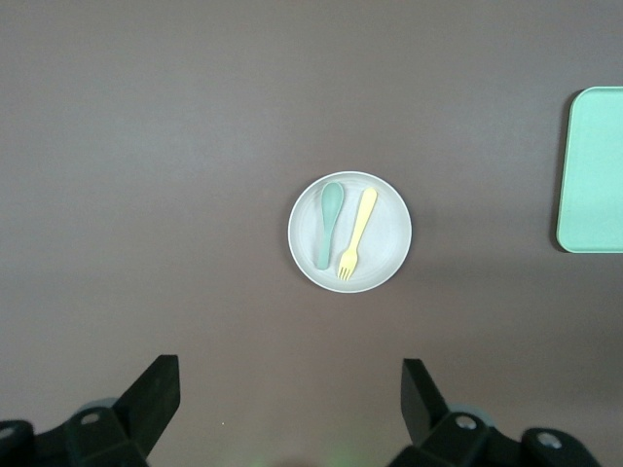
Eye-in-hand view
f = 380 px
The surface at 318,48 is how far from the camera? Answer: Estimated at 58.5 centimeters.
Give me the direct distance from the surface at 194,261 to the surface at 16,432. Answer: Roughly 55.8 centimeters in a straight line.
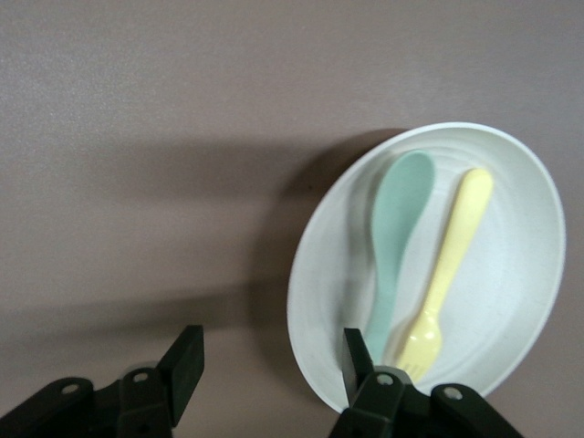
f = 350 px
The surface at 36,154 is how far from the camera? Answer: Estimated at 16.1 centimeters.
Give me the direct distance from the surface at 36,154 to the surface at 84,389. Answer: Roughly 11.3 centimeters in a straight line.
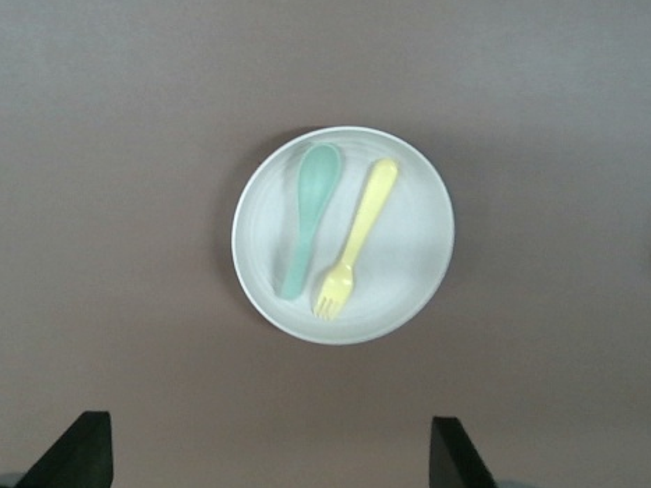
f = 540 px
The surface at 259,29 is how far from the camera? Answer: Estimated at 44.1 centimeters.
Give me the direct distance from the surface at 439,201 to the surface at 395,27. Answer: Roughly 15.6 centimeters in a straight line.
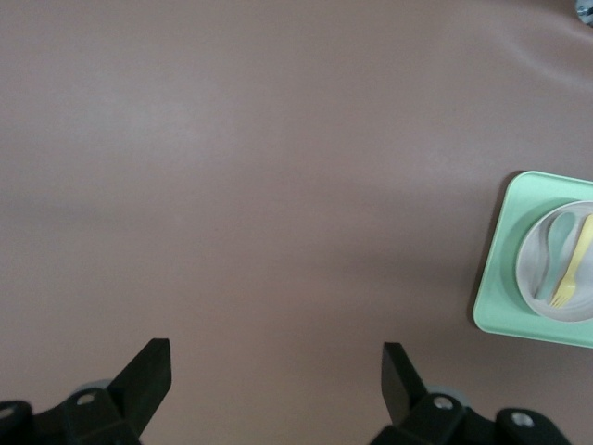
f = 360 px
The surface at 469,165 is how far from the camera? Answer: Estimated at 54.4 centimeters.
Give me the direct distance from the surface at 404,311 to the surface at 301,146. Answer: Roughly 30.8 centimeters in a straight line.
